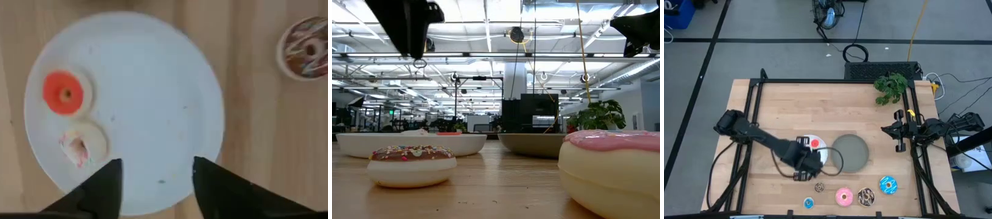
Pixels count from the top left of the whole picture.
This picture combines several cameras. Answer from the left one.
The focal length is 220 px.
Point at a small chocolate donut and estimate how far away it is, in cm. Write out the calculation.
Location: (312, 46)
Endpoints: (299, 21), (326, 74)
Apparent size = √((326 - 299)² + (74 - 21)²) = 59 px
Real size ≈ 4.8 cm
Distance = focal length · real size / apparent size = 220 · 4.8 / 59 = 17.9 cm
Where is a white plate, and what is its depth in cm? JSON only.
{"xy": [188, 102], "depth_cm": 20.8}
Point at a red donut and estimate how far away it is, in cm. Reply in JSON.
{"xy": [64, 92], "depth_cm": 21.7}
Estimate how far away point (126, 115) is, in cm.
22.6
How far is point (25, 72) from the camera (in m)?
0.24
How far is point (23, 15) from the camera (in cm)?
22.9
